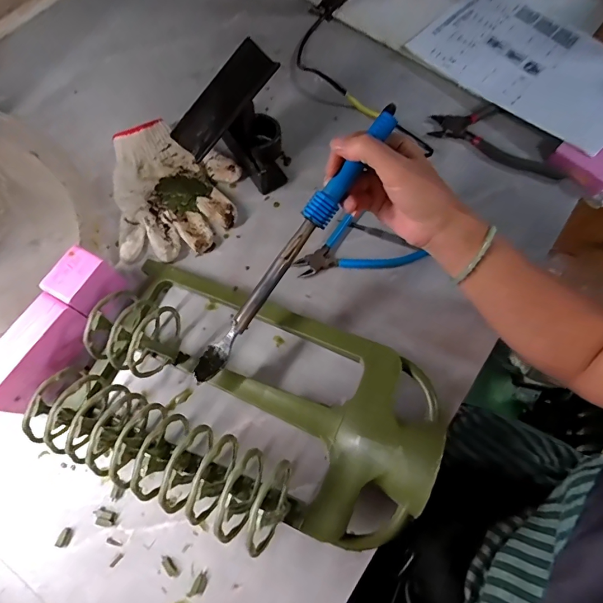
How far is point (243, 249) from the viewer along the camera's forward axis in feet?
1.564

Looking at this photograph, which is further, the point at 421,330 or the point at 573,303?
the point at 421,330

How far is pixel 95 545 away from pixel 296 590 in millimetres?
184

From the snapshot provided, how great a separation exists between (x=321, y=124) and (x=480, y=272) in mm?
317

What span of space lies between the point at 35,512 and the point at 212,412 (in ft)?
0.591

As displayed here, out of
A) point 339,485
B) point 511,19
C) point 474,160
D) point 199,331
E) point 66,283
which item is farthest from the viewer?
point 511,19

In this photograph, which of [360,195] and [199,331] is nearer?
[360,195]

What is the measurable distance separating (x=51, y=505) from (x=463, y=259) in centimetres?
44.3

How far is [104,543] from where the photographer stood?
0.365m

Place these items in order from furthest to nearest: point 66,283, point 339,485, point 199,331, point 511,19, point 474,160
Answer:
point 511,19 → point 474,160 → point 199,331 → point 66,283 → point 339,485

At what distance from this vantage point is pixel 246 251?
0.476 metres

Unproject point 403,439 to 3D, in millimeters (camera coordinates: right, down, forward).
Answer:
(84, 115, 336)

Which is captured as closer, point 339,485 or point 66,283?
point 339,485

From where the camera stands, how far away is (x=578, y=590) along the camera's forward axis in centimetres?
23.6

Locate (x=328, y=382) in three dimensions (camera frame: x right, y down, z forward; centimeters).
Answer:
(2.8, 8.3, 41.4)

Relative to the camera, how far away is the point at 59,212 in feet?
1.360

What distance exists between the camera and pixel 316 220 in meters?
0.354

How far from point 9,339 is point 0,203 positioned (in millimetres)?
160

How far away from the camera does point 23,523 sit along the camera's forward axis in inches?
14.70

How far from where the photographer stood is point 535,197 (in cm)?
52.5

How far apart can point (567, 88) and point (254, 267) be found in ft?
1.651

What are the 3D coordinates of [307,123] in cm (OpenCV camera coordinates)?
(0.8, -24.2, 55.2)

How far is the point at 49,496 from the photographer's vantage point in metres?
0.380
